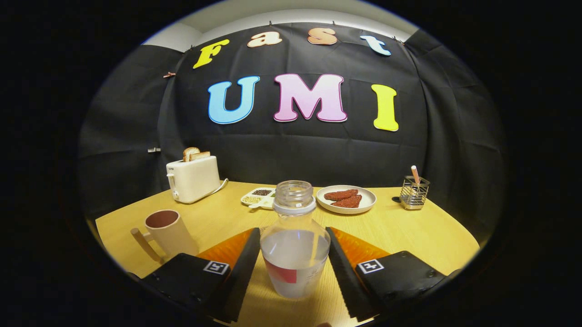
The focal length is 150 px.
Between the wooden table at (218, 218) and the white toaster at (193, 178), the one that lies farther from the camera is the white toaster.
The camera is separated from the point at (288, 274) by 10.1 centimetres.
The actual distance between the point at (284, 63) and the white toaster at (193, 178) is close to 75.1 centimetres.
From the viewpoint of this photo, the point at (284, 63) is 58.2 centimetres away.
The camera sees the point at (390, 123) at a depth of 59.0 centimetres.
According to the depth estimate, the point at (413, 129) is 57.6 centimetres from the camera.
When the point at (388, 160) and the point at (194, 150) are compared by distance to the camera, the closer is the point at (194, 150).
